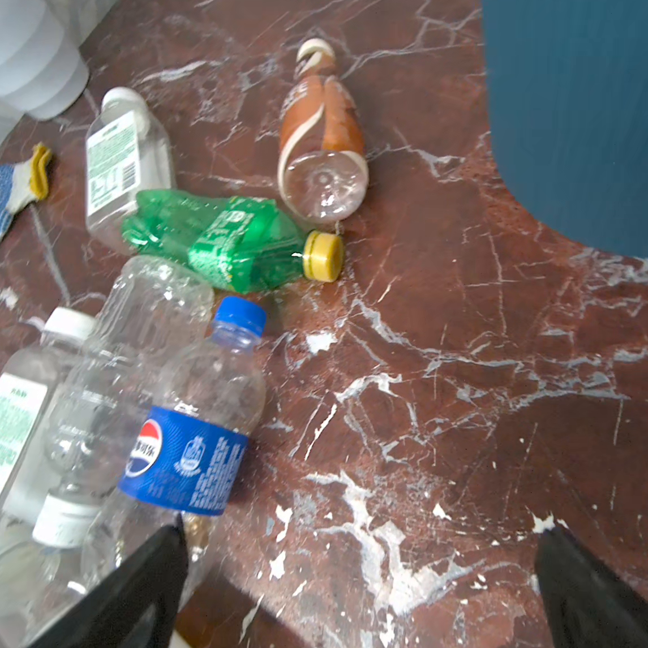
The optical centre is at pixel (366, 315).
Using a camera-centered coordinate system with x right, y down, z forward, where is the blue-capped bottle, in cm? Answer: [-7.8, 3.0, 20.6]
